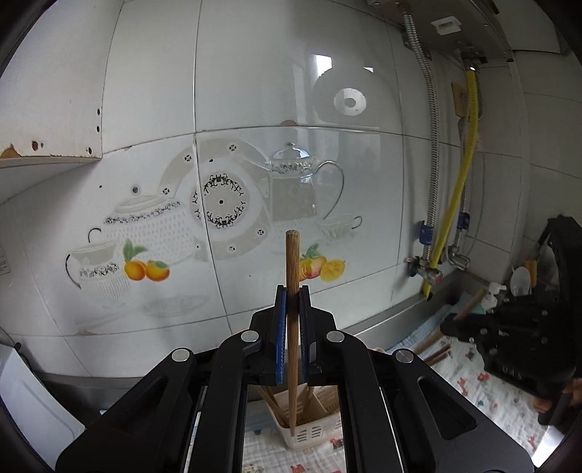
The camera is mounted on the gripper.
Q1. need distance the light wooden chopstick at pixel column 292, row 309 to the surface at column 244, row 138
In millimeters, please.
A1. Estimated: 212 mm.

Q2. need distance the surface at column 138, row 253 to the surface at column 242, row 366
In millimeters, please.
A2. Estimated: 245 mm.

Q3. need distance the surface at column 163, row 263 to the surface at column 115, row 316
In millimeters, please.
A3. Estimated: 128 mm.

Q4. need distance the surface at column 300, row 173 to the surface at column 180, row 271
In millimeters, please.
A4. Estimated: 202 mm.

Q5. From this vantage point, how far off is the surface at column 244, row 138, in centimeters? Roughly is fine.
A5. Estimated at 25 cm.

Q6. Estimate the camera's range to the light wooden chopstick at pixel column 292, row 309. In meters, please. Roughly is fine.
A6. Roughly 0.12 m from the viewpoint.

